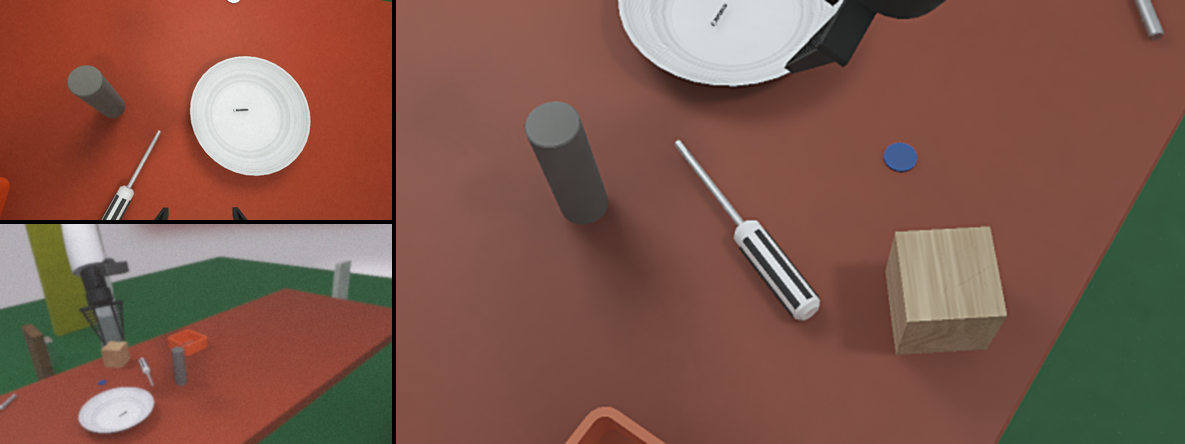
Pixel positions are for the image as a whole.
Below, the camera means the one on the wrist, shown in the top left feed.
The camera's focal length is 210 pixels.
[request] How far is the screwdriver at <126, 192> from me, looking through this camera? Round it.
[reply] Maybe 23 cm.
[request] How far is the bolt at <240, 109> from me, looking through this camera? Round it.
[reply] Maybe 28 cm.
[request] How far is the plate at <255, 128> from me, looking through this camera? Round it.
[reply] Maybe 28 cm.
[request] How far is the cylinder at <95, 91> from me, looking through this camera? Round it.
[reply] Maybe 19 cm.
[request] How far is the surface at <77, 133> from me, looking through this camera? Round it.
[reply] Maybe 26 cm.
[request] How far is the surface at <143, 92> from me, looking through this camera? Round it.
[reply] Maybe 28 cm.
